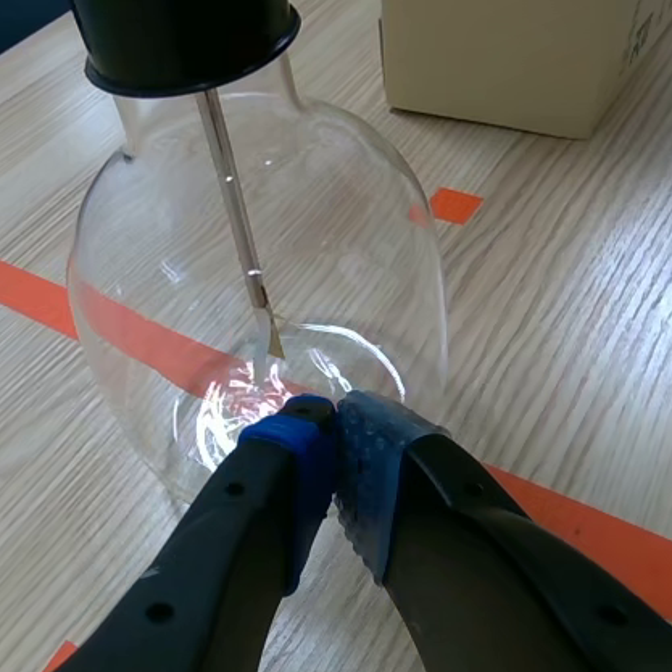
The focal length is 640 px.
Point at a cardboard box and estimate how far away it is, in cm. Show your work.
Location: (540, 65)
Edge pixels: (384, 66), (635, 66)
Apparent size = 635 - 384 = 251 px
Physical size ~ 10.7 cm
Depth = focal length * physical size / apparent size = 640 * 10.7 / 251 = 27.3 cm
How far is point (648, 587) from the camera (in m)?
0.149
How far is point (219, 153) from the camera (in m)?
0.113
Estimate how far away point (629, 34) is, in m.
0.246
